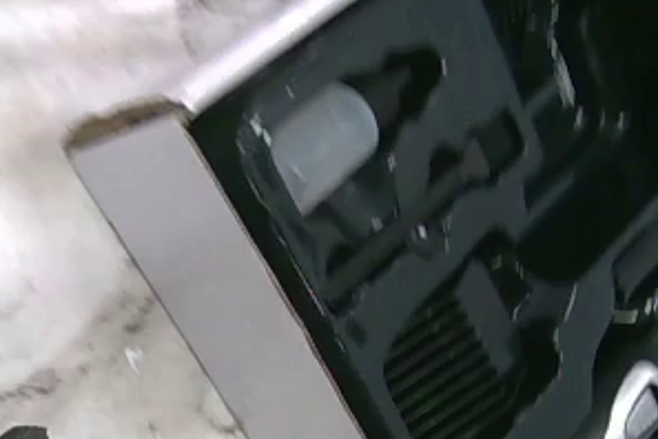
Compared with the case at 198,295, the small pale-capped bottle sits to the right in the photo.
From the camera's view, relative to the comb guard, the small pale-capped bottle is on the left.
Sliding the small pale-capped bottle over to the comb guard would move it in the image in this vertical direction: down.
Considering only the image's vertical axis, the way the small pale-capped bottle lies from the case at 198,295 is up.
